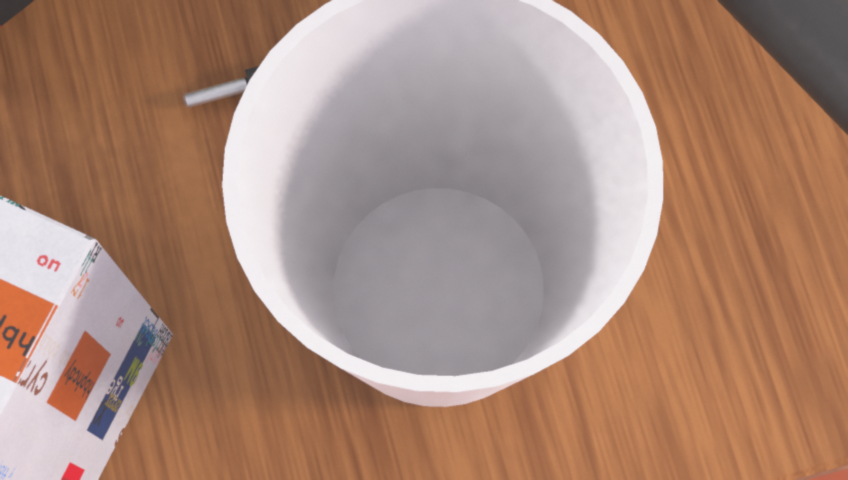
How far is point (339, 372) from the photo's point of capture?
1.243 feet

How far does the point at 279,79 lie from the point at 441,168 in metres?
0.087

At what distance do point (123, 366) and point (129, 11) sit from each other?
0.362 ft

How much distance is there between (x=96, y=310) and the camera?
0.311 meters

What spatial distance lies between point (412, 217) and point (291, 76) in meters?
0.091

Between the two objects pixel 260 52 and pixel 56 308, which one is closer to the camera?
pixel 56 308

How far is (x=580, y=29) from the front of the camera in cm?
29.6

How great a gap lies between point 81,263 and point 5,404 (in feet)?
0.102

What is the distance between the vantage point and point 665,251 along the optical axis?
15.25 inches

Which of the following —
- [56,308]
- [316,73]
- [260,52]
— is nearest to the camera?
[56,308]

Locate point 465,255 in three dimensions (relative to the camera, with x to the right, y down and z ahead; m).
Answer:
(0.011, 0.004, 0.383)

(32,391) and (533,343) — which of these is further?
(533,343)

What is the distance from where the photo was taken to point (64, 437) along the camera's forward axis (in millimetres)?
328

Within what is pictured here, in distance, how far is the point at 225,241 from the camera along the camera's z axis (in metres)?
0.388

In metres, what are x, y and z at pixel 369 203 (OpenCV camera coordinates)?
(-0.014, -0.010, 0.381)

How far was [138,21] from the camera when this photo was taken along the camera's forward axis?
405 mm

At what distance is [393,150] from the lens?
0.363 m
